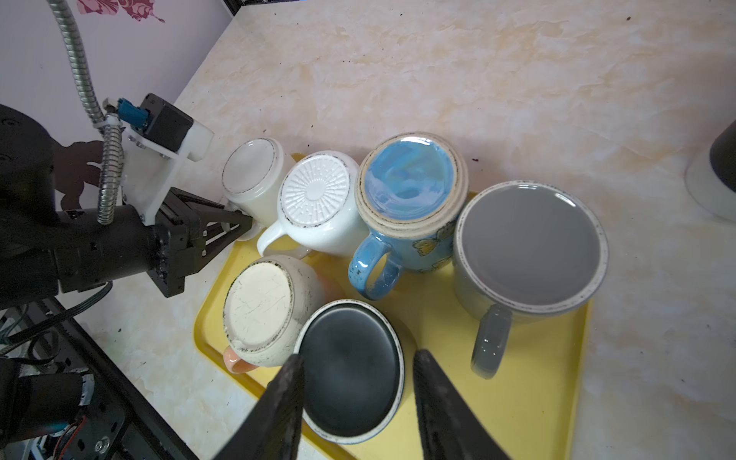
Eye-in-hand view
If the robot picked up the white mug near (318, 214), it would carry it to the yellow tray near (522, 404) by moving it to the right in the frame.
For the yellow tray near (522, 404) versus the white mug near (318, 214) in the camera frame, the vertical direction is down.
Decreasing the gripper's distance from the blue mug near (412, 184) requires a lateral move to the right.
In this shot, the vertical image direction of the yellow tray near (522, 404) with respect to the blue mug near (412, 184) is down.
